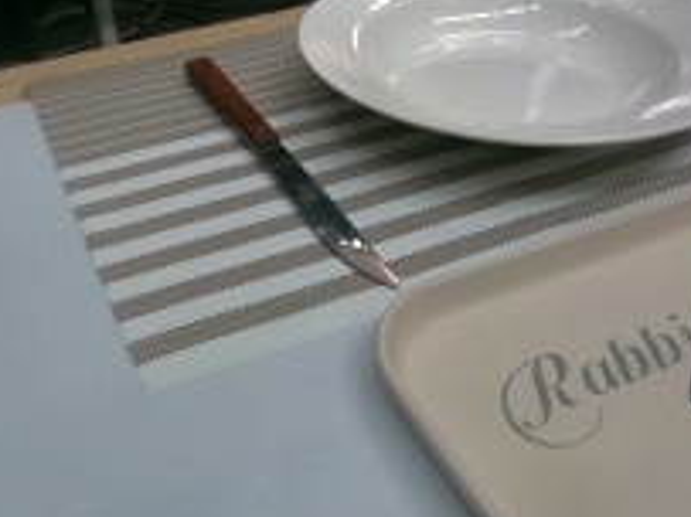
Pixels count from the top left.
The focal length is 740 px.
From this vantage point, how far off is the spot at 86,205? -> 31.4 centimeters.
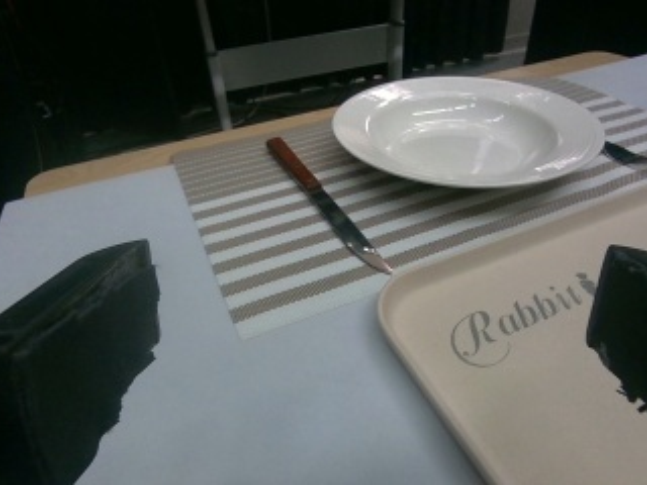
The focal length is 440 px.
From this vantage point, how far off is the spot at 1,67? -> 110.3 centimeters.
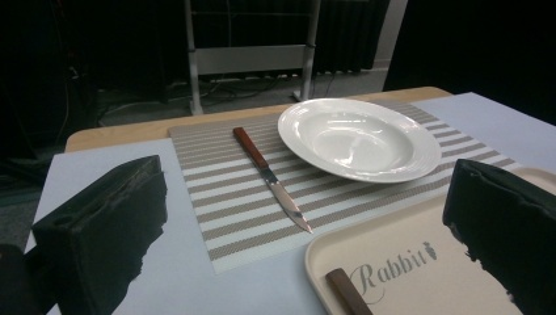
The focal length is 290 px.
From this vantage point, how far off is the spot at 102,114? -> 171.2 centimeters.
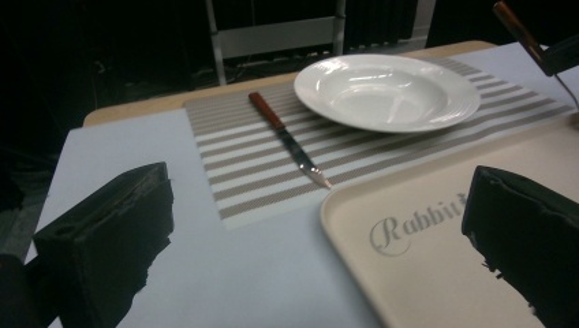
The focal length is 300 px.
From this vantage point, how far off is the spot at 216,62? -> 166.7 centimeters.
